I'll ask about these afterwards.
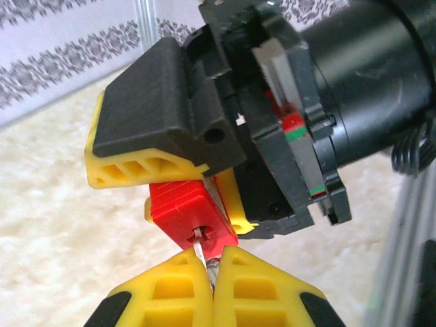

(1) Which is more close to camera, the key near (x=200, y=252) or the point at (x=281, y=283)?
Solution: The point at (x=281, y=283).
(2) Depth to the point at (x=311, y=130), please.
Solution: 0.077m.
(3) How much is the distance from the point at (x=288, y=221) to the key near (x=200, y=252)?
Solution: 0.044m.
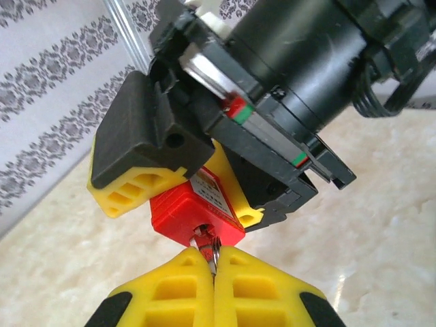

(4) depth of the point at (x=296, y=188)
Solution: 0.114m.
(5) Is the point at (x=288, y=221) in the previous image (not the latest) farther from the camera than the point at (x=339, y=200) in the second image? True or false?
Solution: False.
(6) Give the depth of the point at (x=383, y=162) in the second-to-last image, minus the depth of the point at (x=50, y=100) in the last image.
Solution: -0.106m.
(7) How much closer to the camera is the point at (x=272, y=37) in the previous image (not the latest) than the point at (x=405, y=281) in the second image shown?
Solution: 0.226m.
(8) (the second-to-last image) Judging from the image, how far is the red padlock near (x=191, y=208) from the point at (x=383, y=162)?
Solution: 0.517m.
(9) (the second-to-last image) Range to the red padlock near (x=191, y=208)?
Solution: 0.090m.
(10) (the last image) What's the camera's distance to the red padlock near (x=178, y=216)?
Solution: 0.100m.
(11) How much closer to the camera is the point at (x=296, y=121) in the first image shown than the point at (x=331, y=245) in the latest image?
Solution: 0.271m.
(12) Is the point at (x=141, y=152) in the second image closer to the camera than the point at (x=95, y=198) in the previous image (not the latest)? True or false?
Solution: True.
